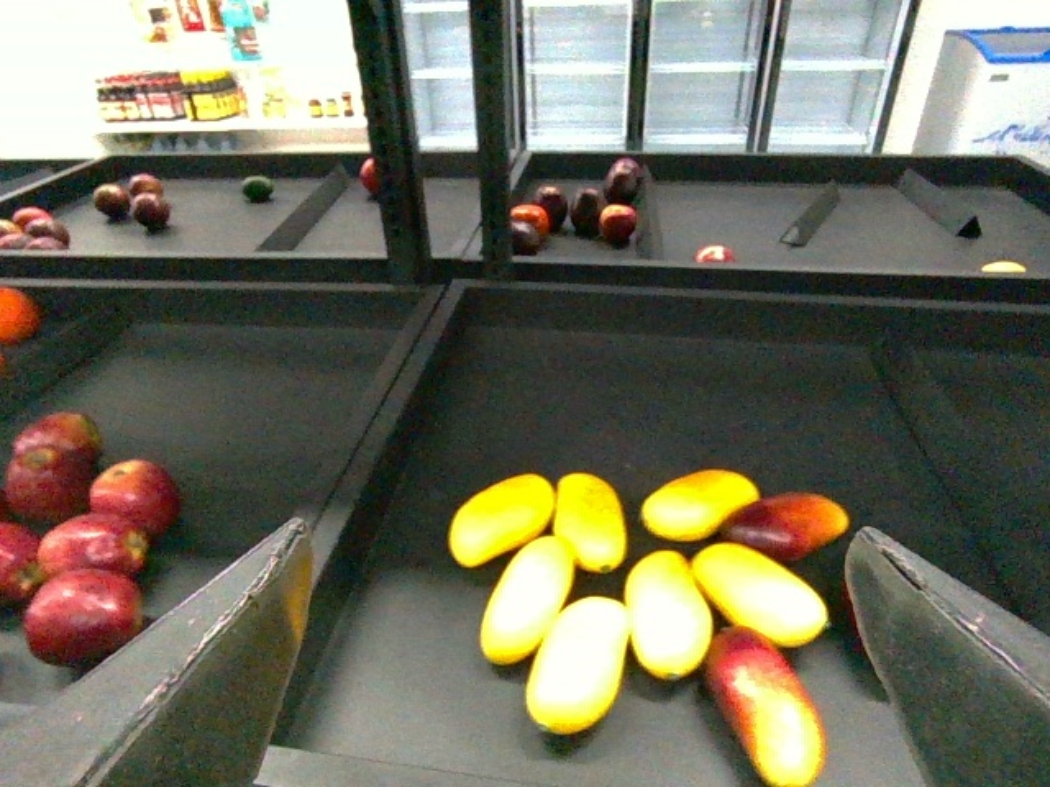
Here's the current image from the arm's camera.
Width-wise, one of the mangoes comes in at 2.6 inches.
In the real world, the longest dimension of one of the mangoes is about 4.4 inches.
